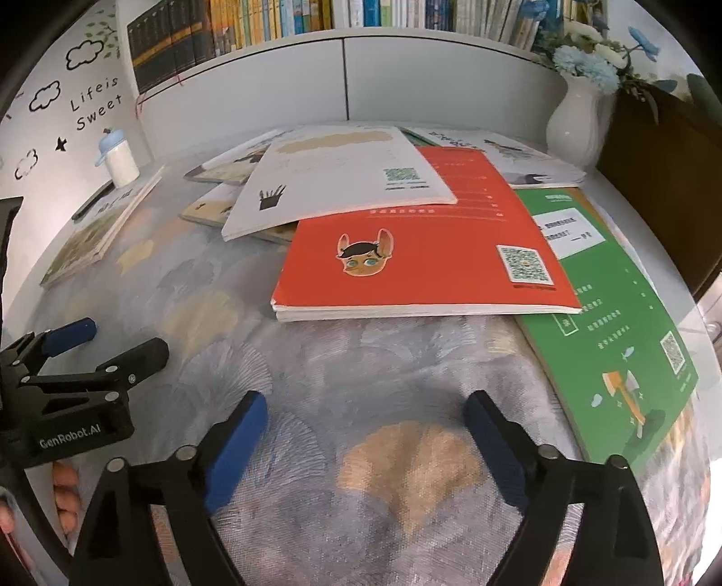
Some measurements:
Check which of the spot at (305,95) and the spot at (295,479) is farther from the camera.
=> spot at (305,95)
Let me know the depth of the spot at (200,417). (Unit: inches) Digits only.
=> 4.6
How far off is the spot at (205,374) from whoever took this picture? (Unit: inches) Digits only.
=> 5.1
